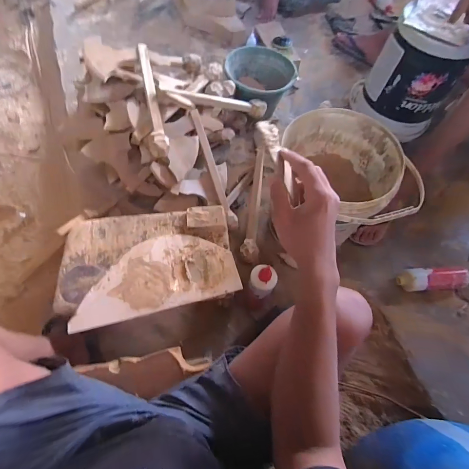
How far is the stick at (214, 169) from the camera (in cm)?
95.1
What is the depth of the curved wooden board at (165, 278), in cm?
70.6
